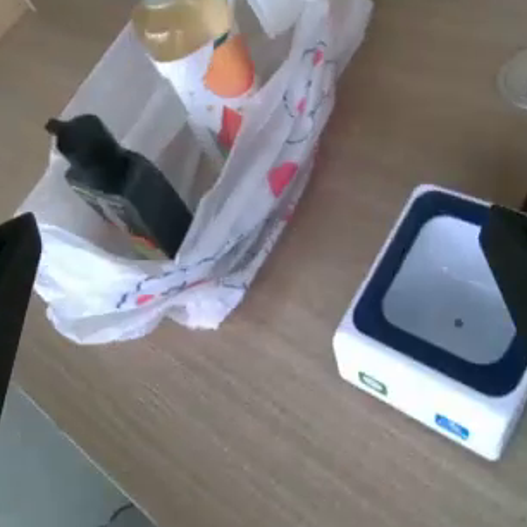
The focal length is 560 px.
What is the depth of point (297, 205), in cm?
43.6
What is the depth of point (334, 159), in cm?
44.8
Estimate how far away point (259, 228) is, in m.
0.38
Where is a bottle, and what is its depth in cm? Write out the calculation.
Position in the image: (185, 28)
Endpoints: (156, 63), (233, 18)
Apparent size = sqrt((233 - 156)**2 + (63 - 18)**2) = 89 px
True size ~ 5.8 cm
Depth = focal length * true size / apparent size = 560 * 5.8 / 89 = 36.5 cm
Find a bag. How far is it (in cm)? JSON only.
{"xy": [112, 293], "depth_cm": 37.5}
